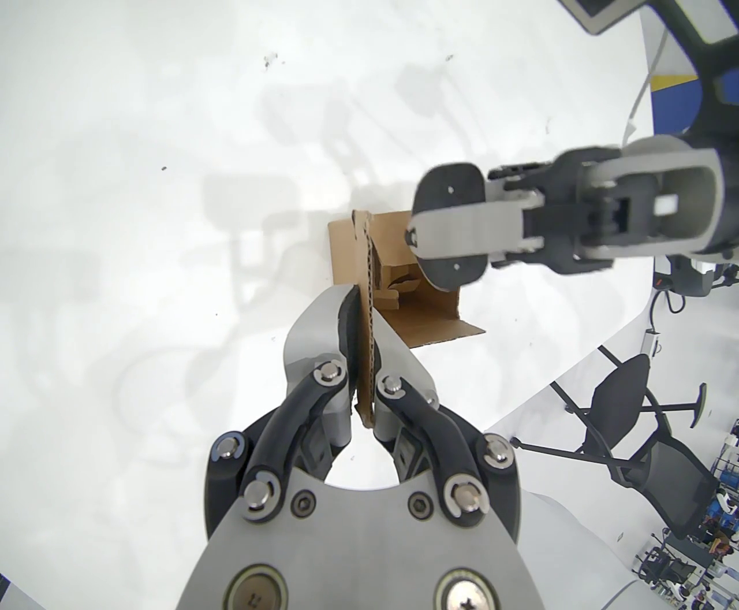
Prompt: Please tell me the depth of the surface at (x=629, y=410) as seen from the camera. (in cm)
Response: The surface at (x=629, y=410) sits about 124.3 cm away.

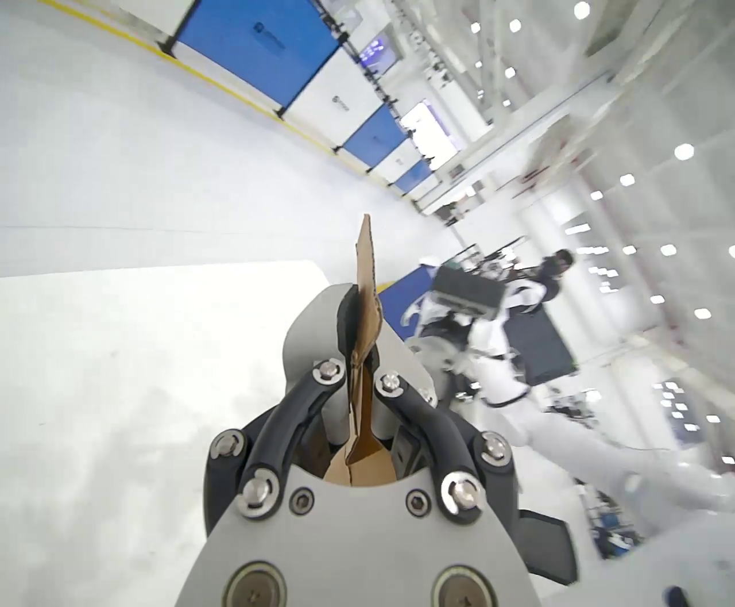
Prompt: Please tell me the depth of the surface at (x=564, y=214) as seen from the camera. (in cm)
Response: The surface at (x=564, y=214) sits about 618.7 cm away.

